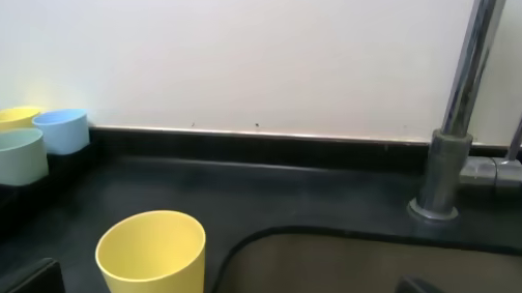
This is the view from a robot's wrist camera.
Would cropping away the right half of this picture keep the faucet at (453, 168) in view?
no
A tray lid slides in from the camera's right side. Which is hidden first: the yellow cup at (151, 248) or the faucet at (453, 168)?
the faucet
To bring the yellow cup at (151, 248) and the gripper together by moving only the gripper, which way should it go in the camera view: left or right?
left
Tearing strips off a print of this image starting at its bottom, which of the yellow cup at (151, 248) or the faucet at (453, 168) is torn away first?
the yellow cup
